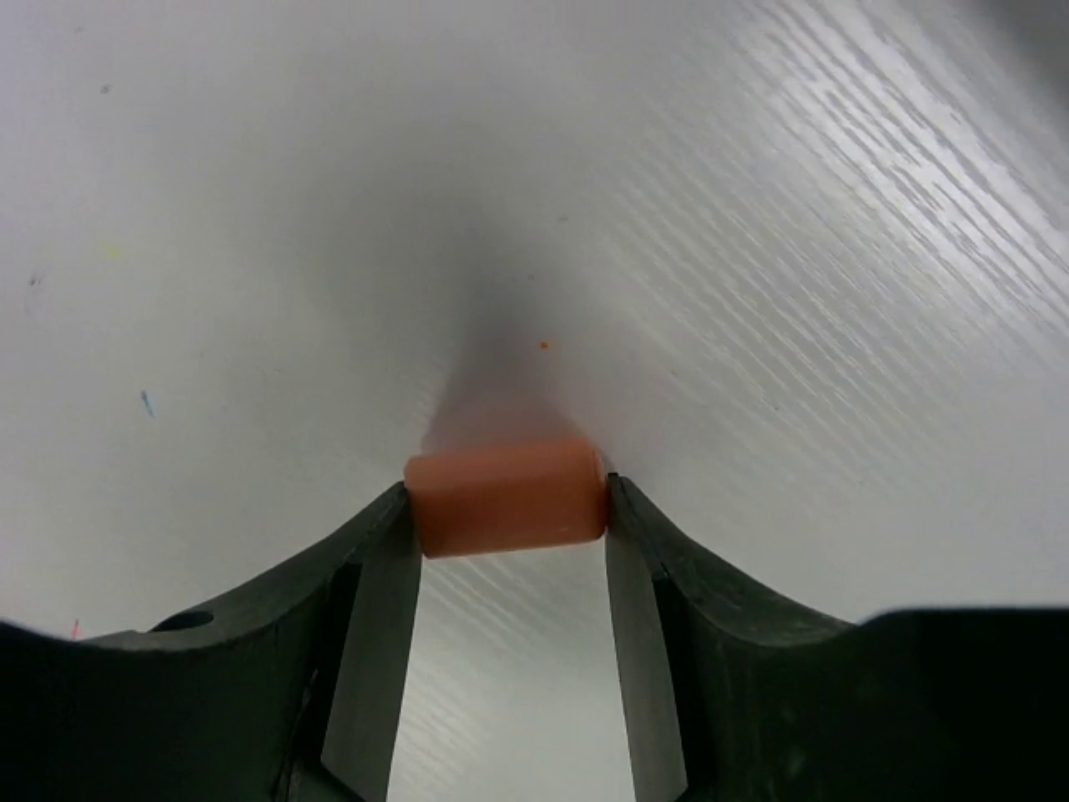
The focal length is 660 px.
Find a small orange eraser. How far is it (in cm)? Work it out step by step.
Position in the image: (505, 493)
Opposite edges: (500, 445), (515, 550)
Size in pixels = √((515 - 500)² + (550 - 445)²) = 106 px
Actual size ≈ 2.3 cm
Distance from the camera = focal length · actual size / size in pixels = 660 · 2.3 / 106 = 14.3 cm
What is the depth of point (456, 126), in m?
0.132
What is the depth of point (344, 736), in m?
0.085
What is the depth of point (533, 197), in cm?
13.6
